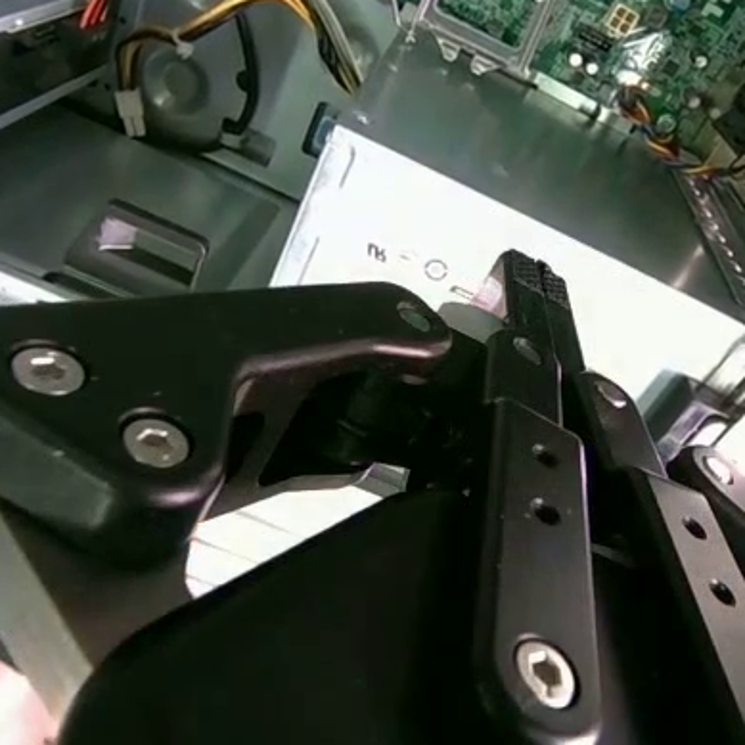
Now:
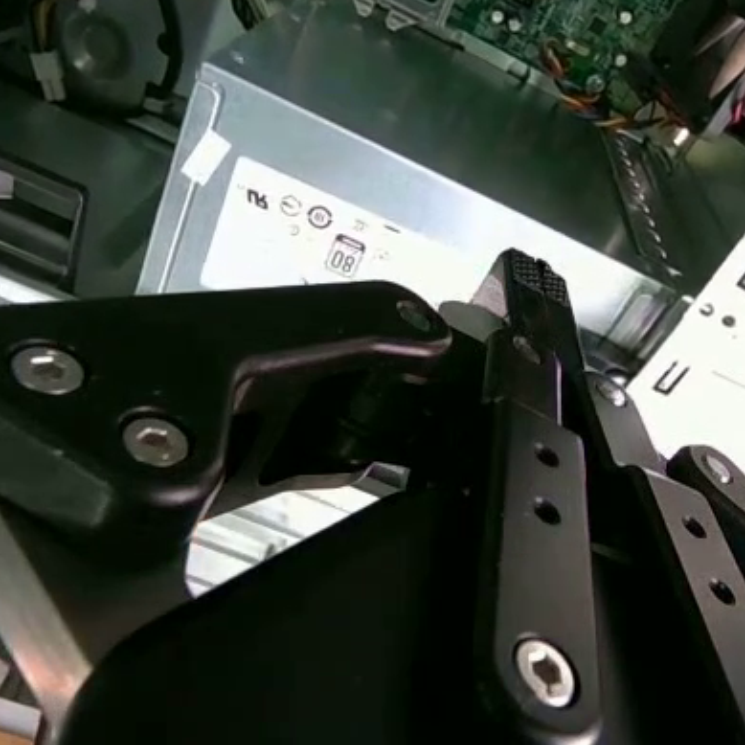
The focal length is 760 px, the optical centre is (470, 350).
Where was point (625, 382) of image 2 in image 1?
[724, 427]
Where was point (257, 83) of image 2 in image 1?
[385, 144]
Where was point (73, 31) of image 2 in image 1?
[154, 69]
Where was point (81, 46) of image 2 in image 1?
[161, 84]
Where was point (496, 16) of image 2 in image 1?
[574, 59]
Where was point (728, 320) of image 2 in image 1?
out of view
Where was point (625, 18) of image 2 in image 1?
[700, 62]
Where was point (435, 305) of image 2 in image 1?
hidden
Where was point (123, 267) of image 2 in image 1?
hidden
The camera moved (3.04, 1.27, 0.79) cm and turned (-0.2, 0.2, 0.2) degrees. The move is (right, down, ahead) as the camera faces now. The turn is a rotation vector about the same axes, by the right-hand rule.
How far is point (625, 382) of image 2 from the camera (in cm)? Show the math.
In image 1: (724, 427)
Lens distortion: small
Corrected for the turn = (724, 427) rotated by (0.2, -0.2, -0.2) degrees = (721, 423)
Disparity in x = 721 - 625 = 96 px
Pixels from centre = 721 - 470 = 251 px
Depth = (focal length * move right - pixels from centre * move ahead) / disparity = (760 * 3.04 - 251 * 0.79) / 96 = (2310.4 - 198.29) / 96 = 2112.11 / 96 = 22.0 cm
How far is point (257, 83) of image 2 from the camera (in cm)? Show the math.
In image 1: (385, 144)
Lens distortion: small
Corrected for the turn = (385, 144) rotated by (0.2, -0.2, -0.2) degrees = (382, 141)
Disparity in x = 382 - 257 = 125 px
Pixels from centre = 382 - 470 = -88 px
Depth = (focal length * move right - pixels from centre * move ahead) / disparity = (760 * 3.04 - (-88) * 0.79) / 125 = (2310.4 - (-69.52)) / 125 = 2379.92 / 125 = 19.0 cm
